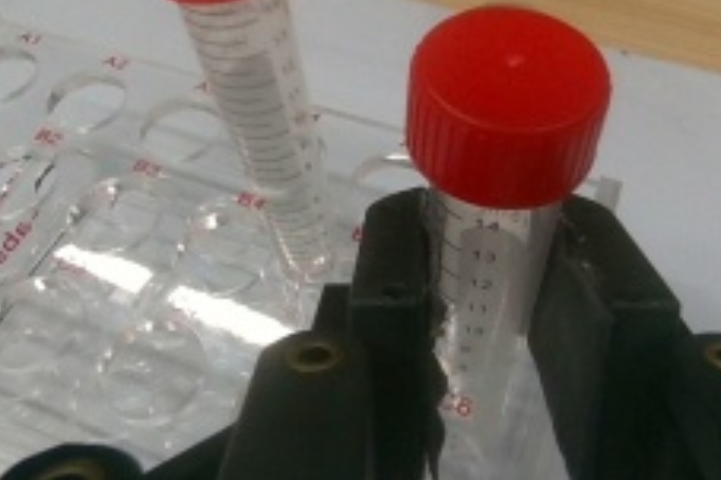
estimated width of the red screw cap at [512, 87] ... 1.8 cm
